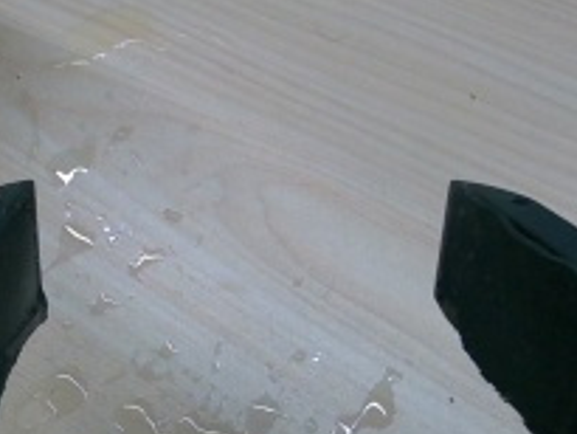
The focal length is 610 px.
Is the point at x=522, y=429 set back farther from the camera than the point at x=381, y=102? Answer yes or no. no
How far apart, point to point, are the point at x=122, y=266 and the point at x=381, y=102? 0.114m
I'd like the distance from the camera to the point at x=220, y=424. 0.148m
